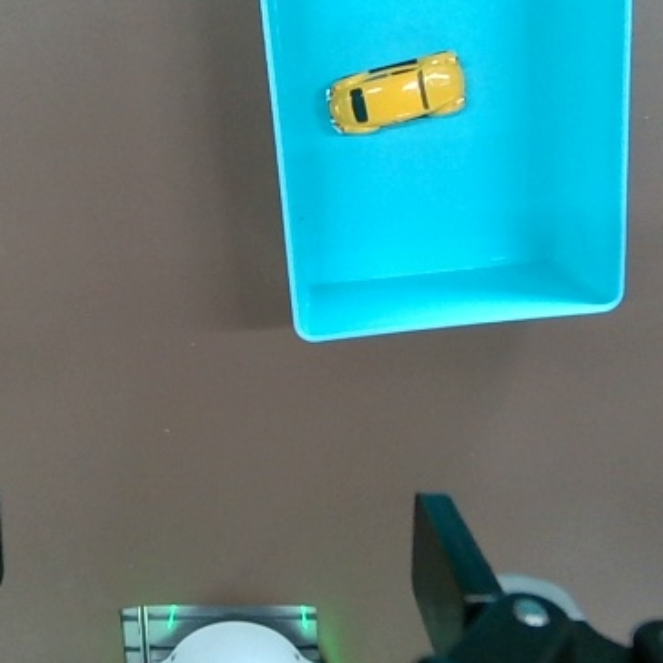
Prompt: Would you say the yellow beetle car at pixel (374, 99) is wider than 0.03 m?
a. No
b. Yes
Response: b

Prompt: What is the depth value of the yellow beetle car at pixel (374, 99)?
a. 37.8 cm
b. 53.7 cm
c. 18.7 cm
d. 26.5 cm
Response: b

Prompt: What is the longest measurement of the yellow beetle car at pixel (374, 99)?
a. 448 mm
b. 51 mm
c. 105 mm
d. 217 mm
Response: c

